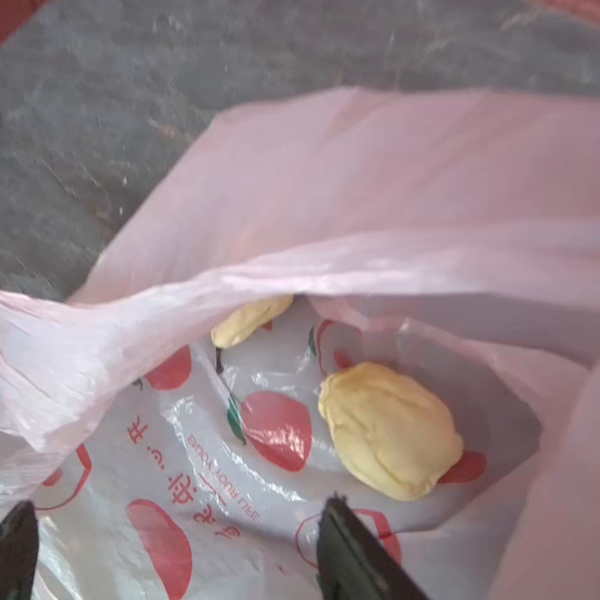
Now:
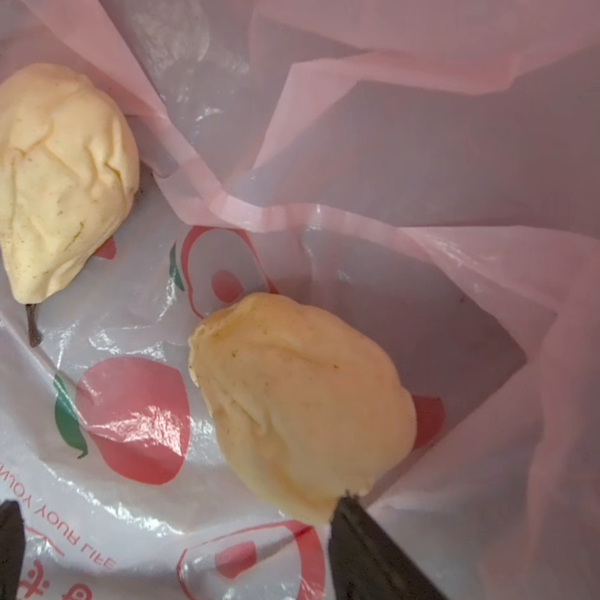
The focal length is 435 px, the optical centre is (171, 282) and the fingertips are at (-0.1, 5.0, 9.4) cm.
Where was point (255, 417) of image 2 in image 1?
[366, 425]
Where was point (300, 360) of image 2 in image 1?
[395, 398]
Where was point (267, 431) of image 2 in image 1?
[373, 434]
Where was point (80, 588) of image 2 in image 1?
[233, 528]
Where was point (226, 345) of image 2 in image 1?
[349, 385]
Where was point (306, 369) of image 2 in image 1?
[399, 404]
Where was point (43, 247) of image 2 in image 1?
[245, 316]
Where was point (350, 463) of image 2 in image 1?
[423, 458]
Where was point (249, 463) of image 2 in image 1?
[360, 453]
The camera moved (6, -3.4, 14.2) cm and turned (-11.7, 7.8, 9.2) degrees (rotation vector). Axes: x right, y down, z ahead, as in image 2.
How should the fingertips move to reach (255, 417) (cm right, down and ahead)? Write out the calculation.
Same point in image 1: (366, 425)
Lens distortion: small
With the camera's turn undone = (366, 425) rotated by (11.7, -7.8, -9.2) degrees = (305, 302)
Shift in y = 302 - 417 = -115 px
Pixels from centre = 302 - 282 = 20 px
Depth = (focal length × move down - pixels from centre × move ahead) / shift = (435 × (-3.4) - 20 × 14.2) / (-115) = (-1479 - 284) / (-115) = -1763 / (-115) = 15.3 cm
Right of the camera ≈ 3.0 cm
Down from the camera ≈ 4.4 cm
Offset = (right, down, depth) - fingertips = (3.0, 4.4, 15.3) - (-0.1, 5.0, 9.4) = (3.1, -0.6, 5.9) cm
If I closed now, would that point be between the fingertips? no
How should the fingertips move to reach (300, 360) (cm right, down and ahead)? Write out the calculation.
Same point in image 1: (395, 398)
Lens distortion: small
With the camera's turn undone = (395, 398) rotated by (11.7, -7.8, -9.2) degrees = (328, 273)
Shift in y = 273 - 360 = -87 px
Pixels from centre = 273 - 282 = -9 px
Depth = (focal length × move down - pixels from centre × move ahead) / shift = (435 × (-3.4) - (-9) × 14.2) / (-87) = (-1479 - (-127.8)) / (-87) = -1351.2 / (-87) = 15.5 cm
Right of the camera ≈ 4.6 cm
Down from the camera ≈ 2.6 cm
Offset = (right, down, depth) - fingertips = (4.6, 2.6, 15.5) - (-0.1, 5.0, 9.4) = (4.7, -2.4, 6.1) cm
If I closed now, would that point be between the fingertips? no
